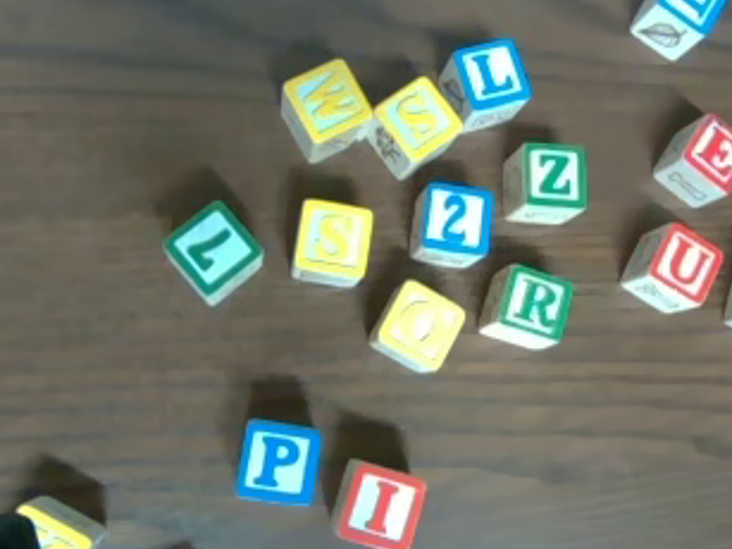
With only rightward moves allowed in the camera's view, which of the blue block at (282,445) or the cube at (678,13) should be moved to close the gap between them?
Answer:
the blue block
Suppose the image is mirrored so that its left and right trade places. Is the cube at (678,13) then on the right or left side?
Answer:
left
